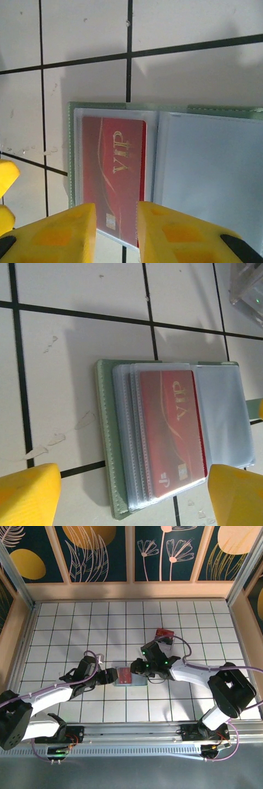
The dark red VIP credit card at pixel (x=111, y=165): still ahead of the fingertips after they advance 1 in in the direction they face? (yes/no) Yes.
